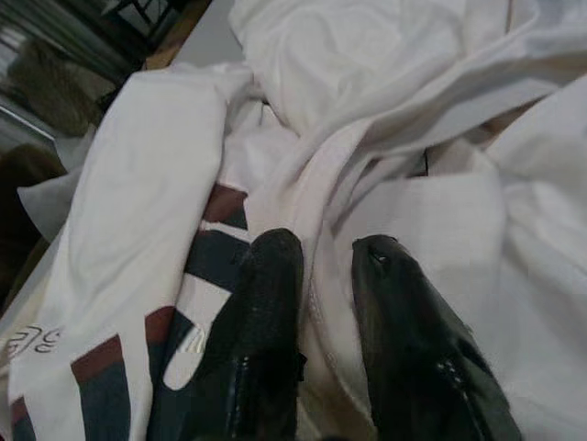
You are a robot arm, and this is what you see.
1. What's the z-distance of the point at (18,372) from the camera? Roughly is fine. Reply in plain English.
The depth of the point at (18,372) is 14 centimetres.
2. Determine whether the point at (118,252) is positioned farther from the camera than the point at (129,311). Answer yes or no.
Yes
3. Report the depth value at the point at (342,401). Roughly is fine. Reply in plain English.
The distance from the camera to the point at (342,401) is 9 centimetres.
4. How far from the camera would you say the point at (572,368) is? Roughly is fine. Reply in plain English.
The camera is separated from the point at (572,368) by 9 centimetres.
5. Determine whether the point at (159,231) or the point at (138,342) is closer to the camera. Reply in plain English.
Between the point at (159,231) and the point at (138,342), the one that comes first in depth is the point at (138,342).
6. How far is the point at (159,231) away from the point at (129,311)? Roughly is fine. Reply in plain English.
The real-world distance between the point at (159,231) and the point at (129,311) is approximately 3 centimetres.
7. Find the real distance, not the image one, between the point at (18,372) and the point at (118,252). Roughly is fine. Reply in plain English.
The point at (18,372) and the point at (118,252) are 6 centimetres apart.
